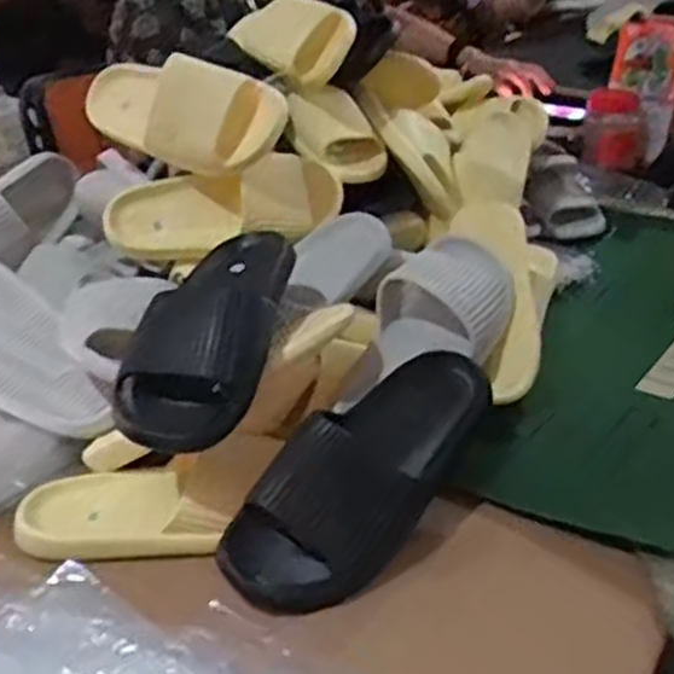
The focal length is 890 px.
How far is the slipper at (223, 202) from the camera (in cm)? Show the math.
Edges: (105, 234), (341, 184)
Actual span across the view ≈ 25.6 cm
Span in pixels = √((341 − 105)² + (234 − 184)²) = 241 px
Depth = focal length × actual span ÷ span in pixels = 890 × 25.6 ÷ 241 = 94.5 cm
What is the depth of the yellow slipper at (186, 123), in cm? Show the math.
Edges: (93, 81), (276, 142)
Actual span across the view ≈ 20.6 cm
Span in pixels = √((276 − 93)² + (142 − 81)²) = 193 px
Depth = focal length × actual span ÷ span in pixels = 890 × 20.6 ÷ 193 = 95.0 cm
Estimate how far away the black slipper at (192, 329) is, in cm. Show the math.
Edges: (242, 234), (168, 455)
Actual span across the view ≈ 19.6 cm
Span in pixels = √((242 − 168)² + (455 − 234)²) = 233 px
Depth = focal length × actual span ÷ span in pixels = 890 × 19.6 ÷ 233 = 74.9 cm
